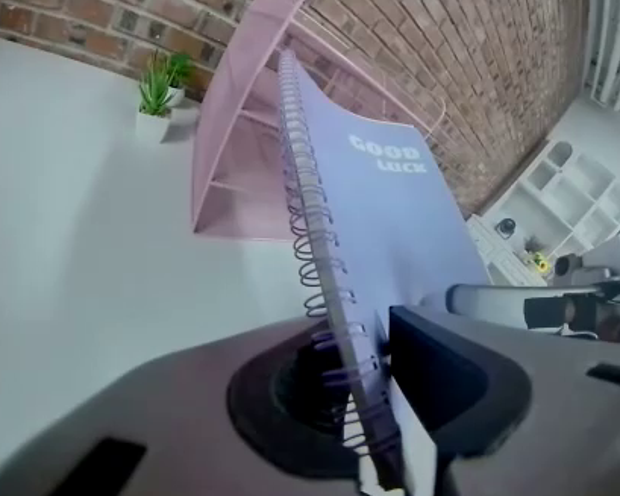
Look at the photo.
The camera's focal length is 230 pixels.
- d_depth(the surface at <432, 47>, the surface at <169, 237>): 0.222 m
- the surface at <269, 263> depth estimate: 0.308 m
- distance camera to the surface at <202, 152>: 0.277 m
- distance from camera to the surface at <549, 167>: 1.234 m
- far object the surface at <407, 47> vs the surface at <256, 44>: The surface at <407, 47>
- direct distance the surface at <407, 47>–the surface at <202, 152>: 0.657 m
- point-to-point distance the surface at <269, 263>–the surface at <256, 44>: 0.247 m
